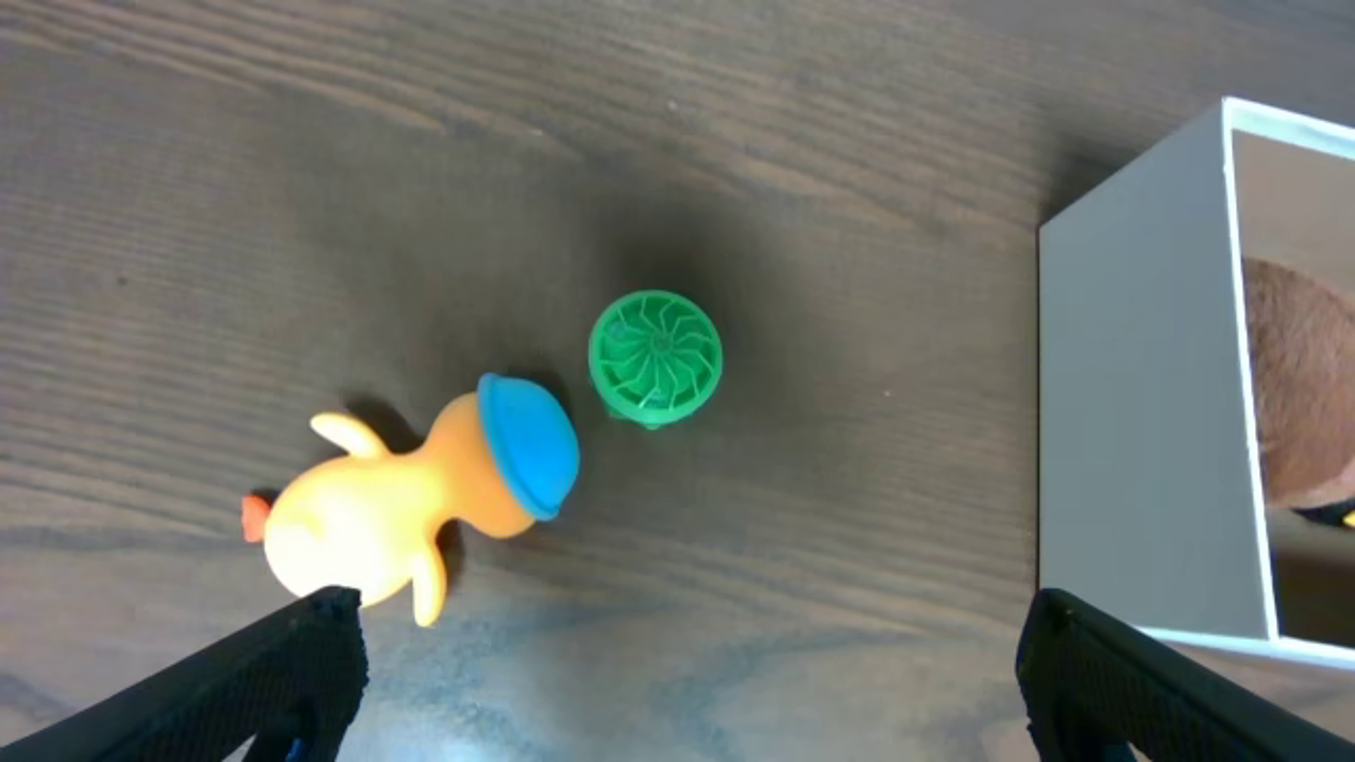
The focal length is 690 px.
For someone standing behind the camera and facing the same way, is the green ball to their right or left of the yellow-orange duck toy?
Right.
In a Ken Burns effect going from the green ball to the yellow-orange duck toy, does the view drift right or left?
Left.
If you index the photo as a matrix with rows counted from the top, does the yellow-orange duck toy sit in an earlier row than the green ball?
No.
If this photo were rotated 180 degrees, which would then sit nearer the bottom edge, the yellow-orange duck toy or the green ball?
The green ball.
